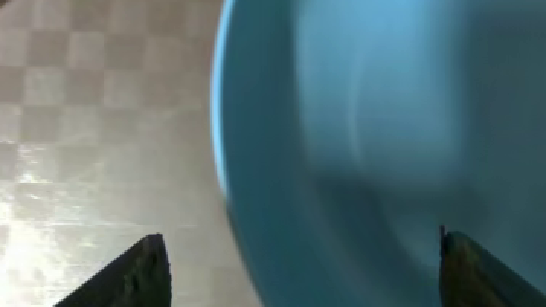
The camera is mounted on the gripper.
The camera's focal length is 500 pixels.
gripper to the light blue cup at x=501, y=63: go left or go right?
right
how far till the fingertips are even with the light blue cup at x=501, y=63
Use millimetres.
94
